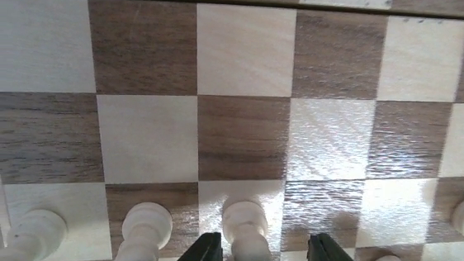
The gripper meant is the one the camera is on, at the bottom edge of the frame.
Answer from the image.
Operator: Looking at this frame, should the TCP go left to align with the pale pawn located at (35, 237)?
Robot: Yes.
